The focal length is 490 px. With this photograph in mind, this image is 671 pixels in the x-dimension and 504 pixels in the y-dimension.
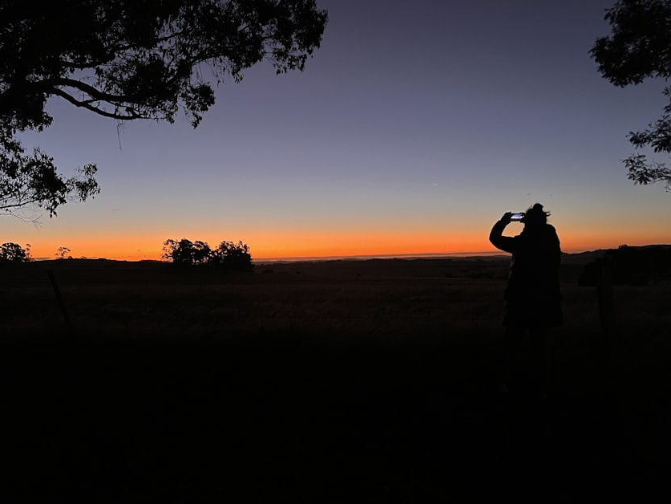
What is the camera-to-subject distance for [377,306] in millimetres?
21143

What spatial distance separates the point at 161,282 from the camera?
1524 inches

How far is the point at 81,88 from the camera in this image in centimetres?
1012

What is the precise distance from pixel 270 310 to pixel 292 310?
1.31 m

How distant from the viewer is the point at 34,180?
12.3 meters

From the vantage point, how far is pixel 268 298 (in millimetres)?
25863

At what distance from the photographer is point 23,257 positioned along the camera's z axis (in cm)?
5440

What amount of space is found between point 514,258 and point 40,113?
35.2ft

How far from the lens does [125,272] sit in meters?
49.7

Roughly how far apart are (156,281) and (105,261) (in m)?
29.8

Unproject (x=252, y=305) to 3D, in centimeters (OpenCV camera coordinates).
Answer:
(-377, 243, 2206)

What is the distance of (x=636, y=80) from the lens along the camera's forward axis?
11.1 meters

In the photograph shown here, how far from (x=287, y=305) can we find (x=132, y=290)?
12.4 metres

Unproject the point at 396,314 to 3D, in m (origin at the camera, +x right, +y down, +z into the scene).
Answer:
(2.16, 2.22, 17.45)

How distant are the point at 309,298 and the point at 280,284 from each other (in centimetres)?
1371

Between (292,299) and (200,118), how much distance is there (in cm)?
1405

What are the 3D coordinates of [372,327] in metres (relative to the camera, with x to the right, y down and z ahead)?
(0.88, 1.80, 11.75)

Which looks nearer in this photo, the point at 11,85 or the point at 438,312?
the point at 11,85

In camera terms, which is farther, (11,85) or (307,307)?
(307,307)

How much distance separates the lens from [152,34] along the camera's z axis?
375 inches
